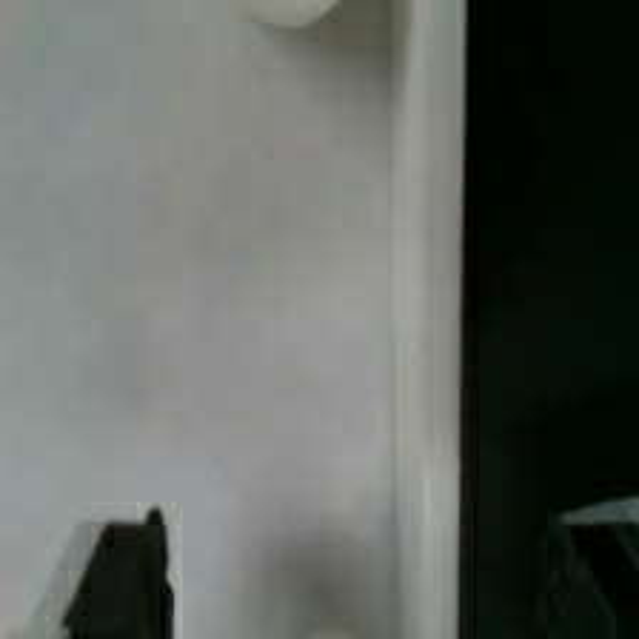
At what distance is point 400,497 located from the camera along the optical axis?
11.4cm

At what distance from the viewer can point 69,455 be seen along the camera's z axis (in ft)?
0.346

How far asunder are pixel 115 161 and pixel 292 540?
6.4 cm

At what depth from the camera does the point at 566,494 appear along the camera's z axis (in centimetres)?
12.0

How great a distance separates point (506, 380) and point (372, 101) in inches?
2.06

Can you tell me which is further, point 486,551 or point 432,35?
point 486,551

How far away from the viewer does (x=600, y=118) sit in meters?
0.103

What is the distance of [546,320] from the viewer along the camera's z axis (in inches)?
4.38

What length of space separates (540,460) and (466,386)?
0.96 inches

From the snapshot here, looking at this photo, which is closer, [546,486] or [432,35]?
[432,35]

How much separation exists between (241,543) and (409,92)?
7.2 cm

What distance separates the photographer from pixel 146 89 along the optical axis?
0.314 ft

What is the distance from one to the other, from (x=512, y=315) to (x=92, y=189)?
9.8 cm

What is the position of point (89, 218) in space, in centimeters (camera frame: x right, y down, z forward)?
(-5.1, -1.2, 9.9)

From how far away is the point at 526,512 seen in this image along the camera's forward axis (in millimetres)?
120

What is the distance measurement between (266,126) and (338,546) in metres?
0.060

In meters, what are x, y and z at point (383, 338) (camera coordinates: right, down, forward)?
(0.014, 0.003, 0.108)

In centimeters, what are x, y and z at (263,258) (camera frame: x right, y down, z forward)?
(-1.4, -0.7, 10.3)

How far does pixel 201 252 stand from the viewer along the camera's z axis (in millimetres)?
102

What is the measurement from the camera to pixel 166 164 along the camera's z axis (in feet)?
0.323
